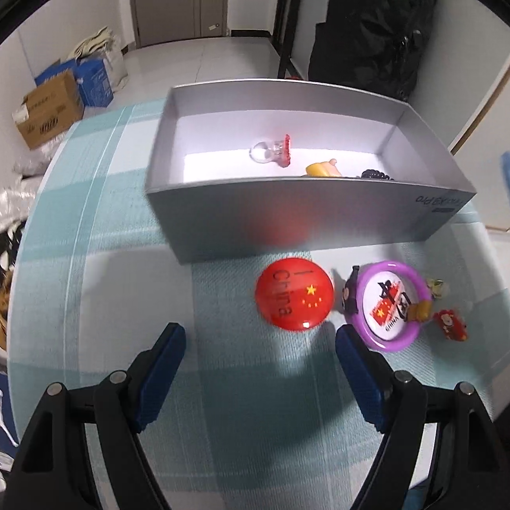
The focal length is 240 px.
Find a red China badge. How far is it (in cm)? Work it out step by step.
Position in the image: (294, 294)
Endpoints: (257, 278), (330, 310)
Span in pixels = √((330 - 257)² + (310 - 278)²) = 80 px
True span ≈ 4.3 cm
Depth = focal length · true span / span in pixels = 240 · 4.3 / 80 = 12.9 cm
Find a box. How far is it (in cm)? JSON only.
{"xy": [299, 220], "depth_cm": 11.0}
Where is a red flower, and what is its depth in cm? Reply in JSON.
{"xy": [272, 151], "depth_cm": 16.5}
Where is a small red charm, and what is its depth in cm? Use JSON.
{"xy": [450, 324], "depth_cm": 11.9}
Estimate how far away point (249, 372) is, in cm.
11.4
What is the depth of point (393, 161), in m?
0.174
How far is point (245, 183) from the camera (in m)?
0.083
